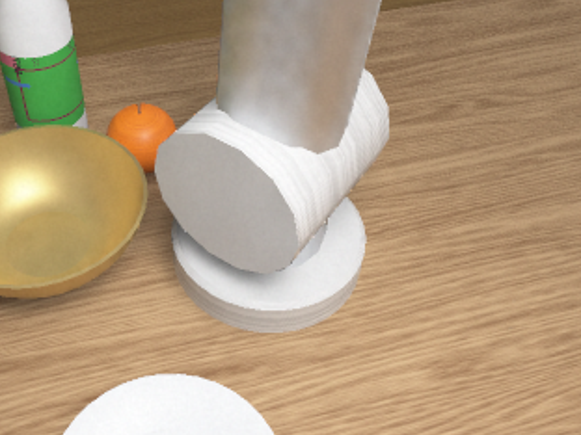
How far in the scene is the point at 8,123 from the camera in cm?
62.5

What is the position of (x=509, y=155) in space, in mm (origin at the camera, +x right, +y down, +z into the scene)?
(189, -55, 645)

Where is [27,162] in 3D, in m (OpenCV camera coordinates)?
(-0.212, -0.044, 0.552)

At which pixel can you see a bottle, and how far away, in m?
(28,17), 0.486 m

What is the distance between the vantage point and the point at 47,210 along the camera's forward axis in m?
0.553

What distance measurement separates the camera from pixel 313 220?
42.2 cm

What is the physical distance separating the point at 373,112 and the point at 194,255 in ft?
0.516

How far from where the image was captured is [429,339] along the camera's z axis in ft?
1.676

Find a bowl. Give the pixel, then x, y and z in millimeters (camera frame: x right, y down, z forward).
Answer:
[34, 210], at (-205, -5, 552)

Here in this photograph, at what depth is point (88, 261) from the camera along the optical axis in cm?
52.3

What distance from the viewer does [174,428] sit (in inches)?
17.51

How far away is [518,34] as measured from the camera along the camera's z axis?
775 millimetres

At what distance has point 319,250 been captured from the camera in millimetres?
510
